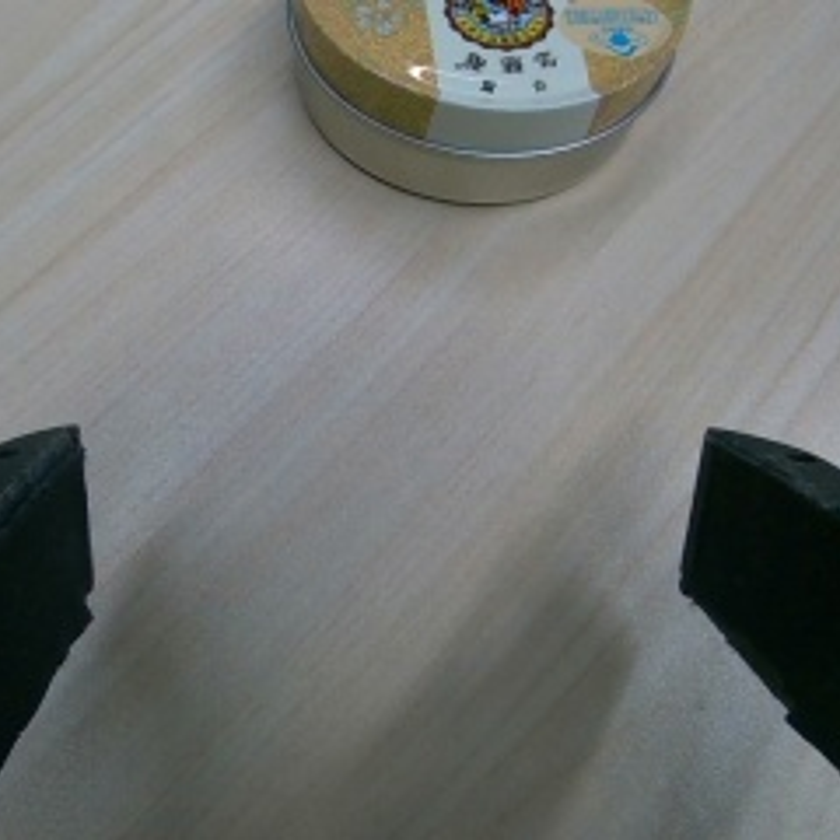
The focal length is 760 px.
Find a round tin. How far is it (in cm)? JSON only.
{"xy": [474, 96], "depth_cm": 12.0}
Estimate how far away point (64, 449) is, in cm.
8.5
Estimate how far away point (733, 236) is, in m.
0.140
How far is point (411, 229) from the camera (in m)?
0.139
